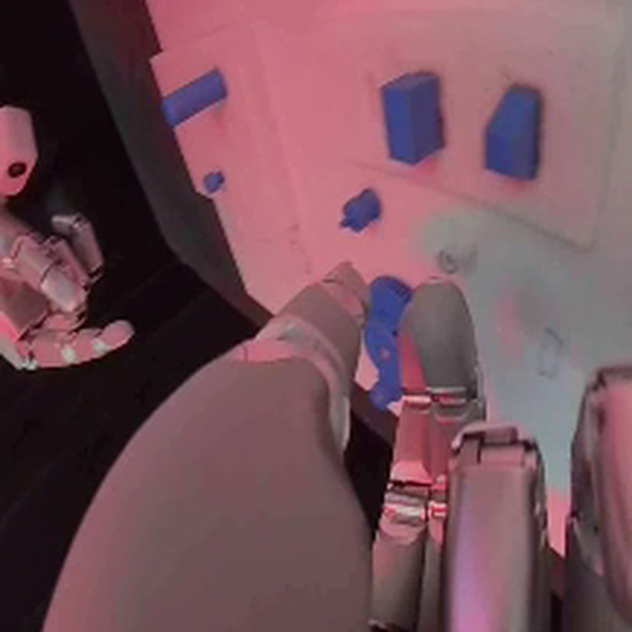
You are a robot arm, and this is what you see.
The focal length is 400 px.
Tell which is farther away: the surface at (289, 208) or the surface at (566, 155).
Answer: the surface at (289, 208)
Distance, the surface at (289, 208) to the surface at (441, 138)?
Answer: 148mm
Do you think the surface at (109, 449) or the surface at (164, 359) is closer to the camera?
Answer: the surface at (109, 449)
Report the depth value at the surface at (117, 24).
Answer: 348mm
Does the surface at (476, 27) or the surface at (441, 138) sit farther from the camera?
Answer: the surface at (441, 138)
